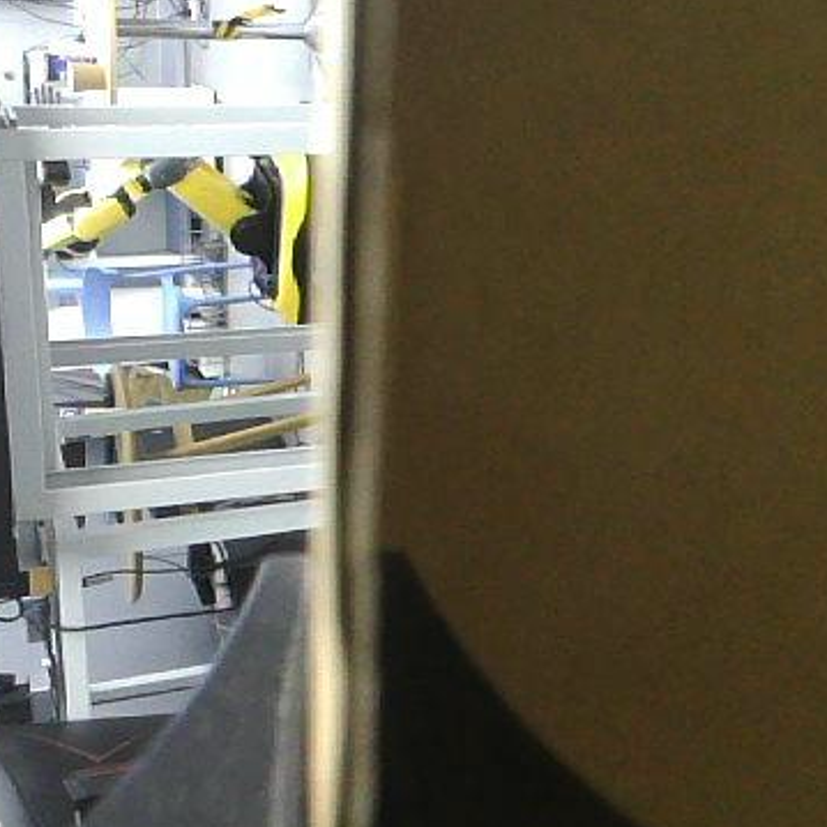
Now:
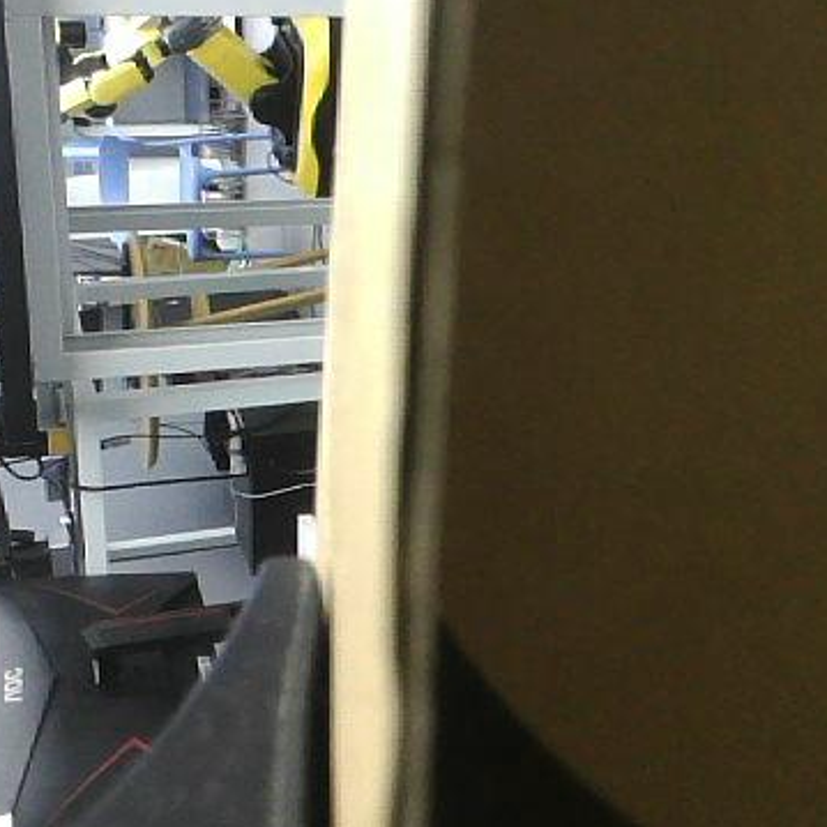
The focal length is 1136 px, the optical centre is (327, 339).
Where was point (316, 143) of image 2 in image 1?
[296, 271]
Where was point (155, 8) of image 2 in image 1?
[137, 151]
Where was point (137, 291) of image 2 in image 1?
[120, 422]
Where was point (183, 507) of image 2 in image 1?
[167, 645]
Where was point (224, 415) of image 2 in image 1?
[209, 548]
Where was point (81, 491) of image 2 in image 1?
[63, 632]
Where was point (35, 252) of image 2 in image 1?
[17, 388]
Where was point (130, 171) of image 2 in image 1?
[112, 303]
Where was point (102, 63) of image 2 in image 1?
[85, 200]
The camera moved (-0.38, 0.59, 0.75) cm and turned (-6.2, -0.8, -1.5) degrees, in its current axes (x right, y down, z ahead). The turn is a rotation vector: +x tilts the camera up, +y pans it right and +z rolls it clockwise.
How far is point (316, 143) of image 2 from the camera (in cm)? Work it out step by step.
Match in image 1: (296, 271)
Lens distortion: small
With the camera's turn undone = (296, 271) rotated by (6.2, 0.8, 1.5) degrees = (315, 146)
Parallax in y = 146 - 143 = 3 px, too small to triangulate
Depth ≈ 324.5 cm
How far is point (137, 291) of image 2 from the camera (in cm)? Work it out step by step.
Match in image 1: (120, 422)
Lens distortion: small
With the camera's turn undone = (120, 422) rotated by (6.2, 0.8, 1.5) degrees = (136, 294)
Parallax in y = 294 - 291 = 3 px, too small to triangulate
Depth ≈ 217.2 cm
